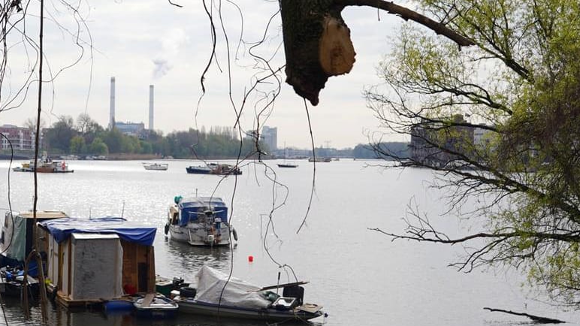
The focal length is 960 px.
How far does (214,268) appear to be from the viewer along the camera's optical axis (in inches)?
1272

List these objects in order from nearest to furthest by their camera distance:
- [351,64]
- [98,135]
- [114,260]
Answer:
[351,64] < [98,135] < [114,260]

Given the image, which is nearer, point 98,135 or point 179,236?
point 98,135

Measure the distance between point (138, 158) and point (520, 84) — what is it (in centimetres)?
979

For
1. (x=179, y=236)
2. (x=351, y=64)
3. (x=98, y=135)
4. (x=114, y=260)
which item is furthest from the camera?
(x=179, y=236)

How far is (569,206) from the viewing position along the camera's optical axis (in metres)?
16.4

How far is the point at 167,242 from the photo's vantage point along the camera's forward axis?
43196 mm

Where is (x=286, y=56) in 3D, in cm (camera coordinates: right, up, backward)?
(-1, 23, -213)

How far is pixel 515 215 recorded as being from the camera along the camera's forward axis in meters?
18.9

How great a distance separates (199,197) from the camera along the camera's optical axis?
56.2 metres

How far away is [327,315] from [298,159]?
22553 mm

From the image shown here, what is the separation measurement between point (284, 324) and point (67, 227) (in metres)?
6.84

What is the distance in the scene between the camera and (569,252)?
19.0 m

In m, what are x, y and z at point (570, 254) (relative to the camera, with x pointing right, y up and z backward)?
(5.08, -1.66, -19.01)

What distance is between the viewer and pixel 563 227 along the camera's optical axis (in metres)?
17.5

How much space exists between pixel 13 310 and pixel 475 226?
40.7 m

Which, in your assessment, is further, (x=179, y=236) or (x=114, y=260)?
(x=179, y=236)

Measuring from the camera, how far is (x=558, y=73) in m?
16.3

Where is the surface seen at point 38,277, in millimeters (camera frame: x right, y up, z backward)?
(-628, -290, -2358)

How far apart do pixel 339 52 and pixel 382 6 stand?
0.13 metres

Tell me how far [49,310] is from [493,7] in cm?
1780

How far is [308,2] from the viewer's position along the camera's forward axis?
209 cm
